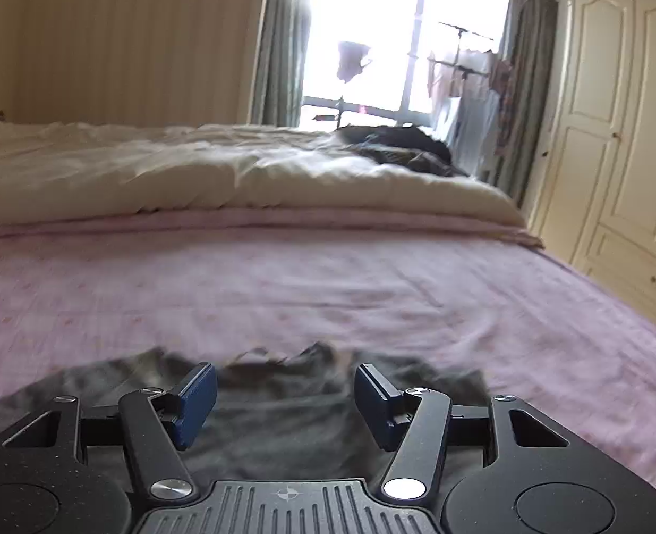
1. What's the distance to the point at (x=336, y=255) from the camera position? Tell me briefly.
25.3 inches or so.
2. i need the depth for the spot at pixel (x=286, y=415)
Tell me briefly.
Estimated at 11.6 inches.
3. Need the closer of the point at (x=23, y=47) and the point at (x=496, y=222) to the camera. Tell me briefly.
The closer one is the point at (x=496, y=222).
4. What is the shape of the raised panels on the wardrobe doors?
The panels are tall and roughly rectangular, with curved top or bottom edges.
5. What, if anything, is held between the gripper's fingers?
Nothing; the gripper is open.
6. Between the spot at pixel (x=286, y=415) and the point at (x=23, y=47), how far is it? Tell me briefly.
Somewhere around 101.4 inches.
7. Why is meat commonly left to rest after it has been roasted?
Resting helps the meat retain more of its juices when it is carved.
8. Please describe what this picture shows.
The picture shows an open black gripper in front of a bed with pink and cream bedding and a piece of dark grey fabric on it, with a bright window, curtains, hanging laundry and a cream wardrobe in the background.
